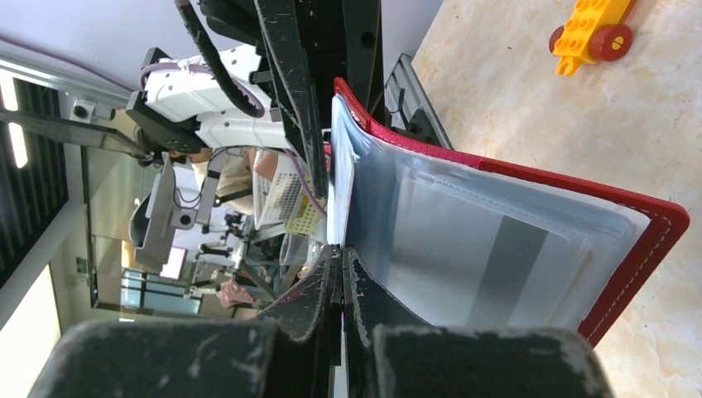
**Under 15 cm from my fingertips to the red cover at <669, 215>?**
Yep.

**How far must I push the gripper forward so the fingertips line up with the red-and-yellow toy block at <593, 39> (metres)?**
0.197 m.

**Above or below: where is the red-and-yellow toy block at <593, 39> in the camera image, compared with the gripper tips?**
Above.

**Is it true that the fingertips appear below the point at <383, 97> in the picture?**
Yep.

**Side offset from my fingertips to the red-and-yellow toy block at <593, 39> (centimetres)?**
19.6 cm to the right.

